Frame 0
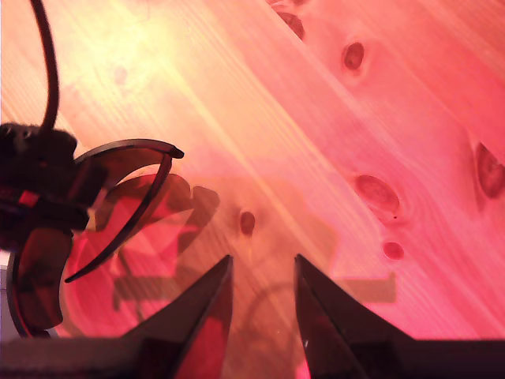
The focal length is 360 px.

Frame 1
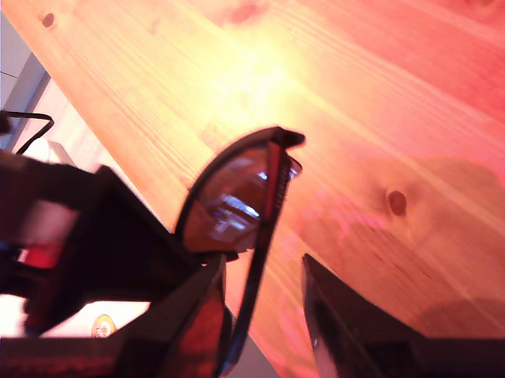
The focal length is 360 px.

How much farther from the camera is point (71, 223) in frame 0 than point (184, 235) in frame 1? 1.5 inches
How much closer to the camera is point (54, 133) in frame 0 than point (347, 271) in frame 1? 3.5 inches
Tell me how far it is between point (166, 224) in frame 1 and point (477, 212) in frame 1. approximately 10.1 inches
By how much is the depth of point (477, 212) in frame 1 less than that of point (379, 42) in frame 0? 2.5 inches
